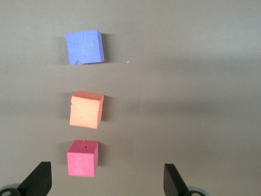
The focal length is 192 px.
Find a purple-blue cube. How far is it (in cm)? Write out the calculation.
Location: (85, 47)
Edges: (83, 31), (86, 63)
Span in the image = sqrt((86 - 83)**2 + (63 - 31)**2) = 32 px
Physical span ~ 6.0 cm
Depth = focal length * physical span / span in the image = 192 * 6.0 / 32 = 36.0 cm
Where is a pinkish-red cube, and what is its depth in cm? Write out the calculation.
Location: (82, 157)
Edges: (81, 176), (83, 140)
Span in the image = sqrt((83 - 81)**2 + (176 - 140)**2) = 36 px
Physical span ~ 8.4 cm
Depth = focal length * physical span / span in the image = 192 * 8.4 / 36 = 44.8 cm
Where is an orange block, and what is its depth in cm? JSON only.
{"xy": [87, 110], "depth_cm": 39.3}
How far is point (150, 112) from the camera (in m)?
0.448
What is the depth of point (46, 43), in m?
0.417
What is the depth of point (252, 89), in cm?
42.3
